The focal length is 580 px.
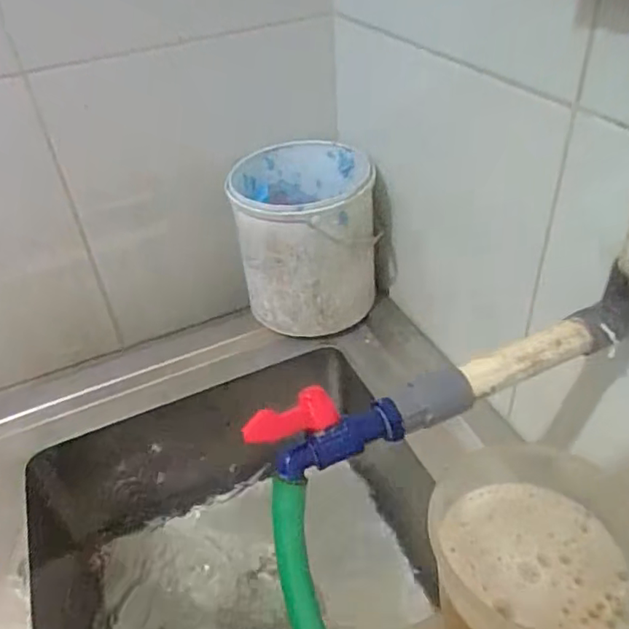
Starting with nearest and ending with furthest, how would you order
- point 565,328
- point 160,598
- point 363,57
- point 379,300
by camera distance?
point 565,328 < point 160,598 < point 363,57 < point 379,300

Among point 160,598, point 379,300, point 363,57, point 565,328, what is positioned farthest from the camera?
point 379,300

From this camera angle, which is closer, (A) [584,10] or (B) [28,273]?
(A) [584,10]

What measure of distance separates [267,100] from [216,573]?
66.2cm

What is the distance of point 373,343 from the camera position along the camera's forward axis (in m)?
0.76

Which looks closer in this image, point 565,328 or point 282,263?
point 565,328

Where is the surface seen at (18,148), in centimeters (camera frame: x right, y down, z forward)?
(-34.3, -19.3, 66.6)

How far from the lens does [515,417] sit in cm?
65.2

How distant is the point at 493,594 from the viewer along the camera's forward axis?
43.2cm

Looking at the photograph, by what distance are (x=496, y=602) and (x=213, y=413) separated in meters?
0.43

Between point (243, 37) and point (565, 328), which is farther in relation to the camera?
point (243, 37)

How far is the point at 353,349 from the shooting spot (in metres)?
0.76

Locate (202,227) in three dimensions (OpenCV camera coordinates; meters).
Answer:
(-0.145, -0.114, 0.755)

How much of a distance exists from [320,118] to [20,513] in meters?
0.68

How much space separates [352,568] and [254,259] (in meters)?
0.40

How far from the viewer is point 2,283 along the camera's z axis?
2.529 ft

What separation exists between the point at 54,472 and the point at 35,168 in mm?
361

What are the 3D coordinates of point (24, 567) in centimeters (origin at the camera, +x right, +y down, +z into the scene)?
(-28.0, 24.4, 55.7)

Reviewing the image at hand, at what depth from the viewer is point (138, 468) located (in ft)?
2.47

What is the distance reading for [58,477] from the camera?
68.9 cm

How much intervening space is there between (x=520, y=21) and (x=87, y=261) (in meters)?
0.62

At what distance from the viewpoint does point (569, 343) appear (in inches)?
15.67

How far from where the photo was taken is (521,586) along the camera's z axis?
43.7 centimetres
